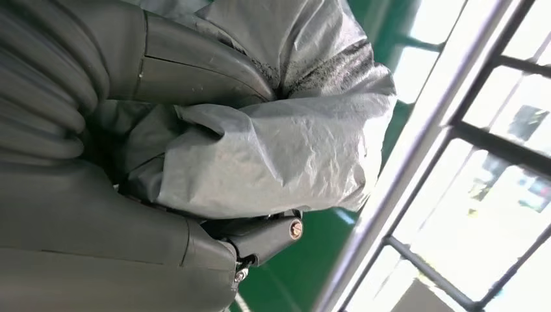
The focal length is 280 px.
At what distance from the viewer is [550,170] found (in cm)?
140.8

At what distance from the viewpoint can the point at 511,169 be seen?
59.34 inches

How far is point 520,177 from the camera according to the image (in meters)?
1.48

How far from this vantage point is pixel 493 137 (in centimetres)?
151.4
